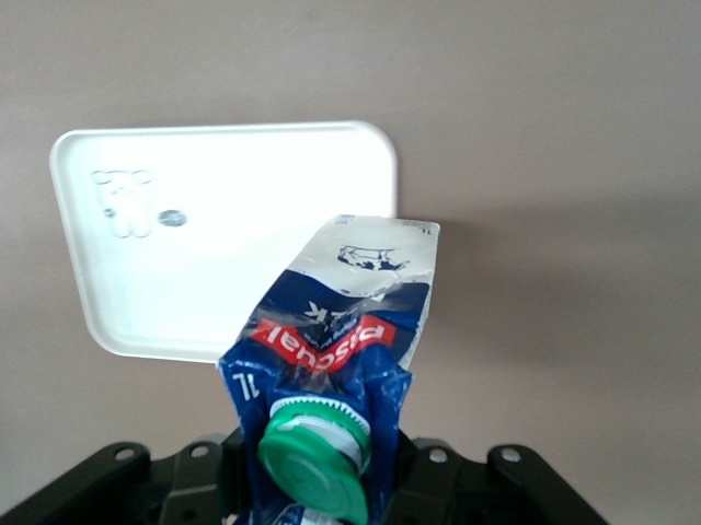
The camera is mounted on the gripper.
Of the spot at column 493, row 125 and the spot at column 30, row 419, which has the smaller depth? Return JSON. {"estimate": "spot at column 493, row 125"}
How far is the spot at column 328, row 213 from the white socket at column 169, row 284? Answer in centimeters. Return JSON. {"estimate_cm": null}
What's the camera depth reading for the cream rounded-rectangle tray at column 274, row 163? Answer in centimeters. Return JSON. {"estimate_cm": 35.3}
